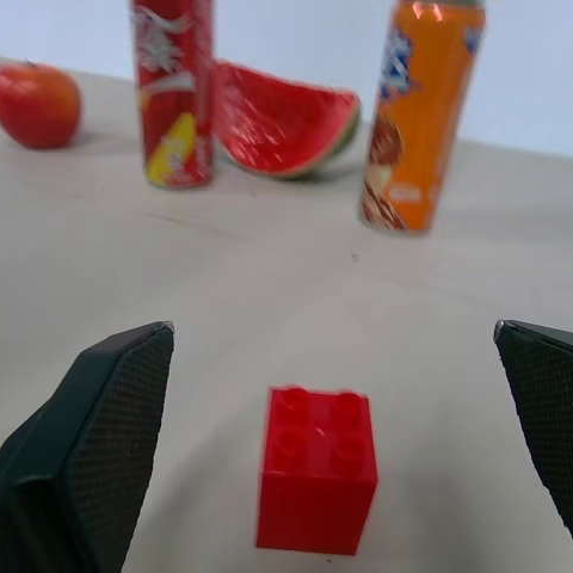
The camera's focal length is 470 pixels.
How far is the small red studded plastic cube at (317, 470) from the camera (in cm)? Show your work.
Actual span ≈ 2.8 cm
Endpoints: (263, 466), (376, 476)
Apparent span = √((376 − 263)² + (476 − 466)²) = 113 px
Depth = focal length × actual span ÷ apparent span = 470 × 2.8 ÷ 113 = 11.6 cm
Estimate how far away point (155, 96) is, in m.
0.31
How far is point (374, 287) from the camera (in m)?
0.25
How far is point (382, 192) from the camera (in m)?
0.30
